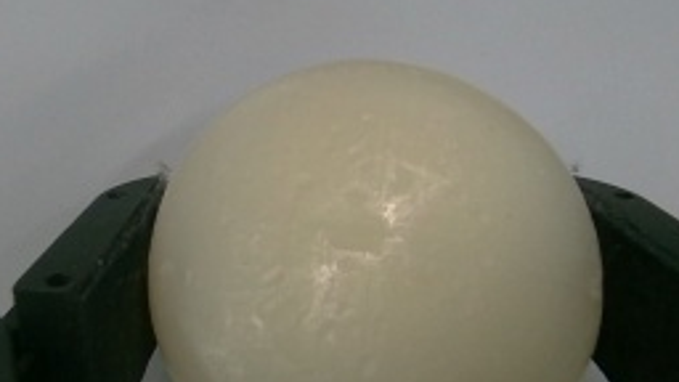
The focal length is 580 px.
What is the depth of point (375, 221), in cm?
6.7
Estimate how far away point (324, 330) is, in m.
0.063
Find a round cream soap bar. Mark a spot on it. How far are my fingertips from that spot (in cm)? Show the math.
Where the fingertips would meet: pixel (349, 219), depth ≈ 11.4 cm
Round cream soap bar: pixel (375, 279), depth ≈ 6.4 cm
Ahead = object depth − fingertip depth = 6.4 − 11.4 = -5.0 cm
Right of the fingertips ≈ -0.1 cm
Down from the fingertips ≈ 0.4 cm
Distance = √(ahead² + right² + down²) = √((-5.0)² + (-0.1)² + 0.4²) = 5.0 cm
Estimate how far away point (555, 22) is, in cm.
14.1
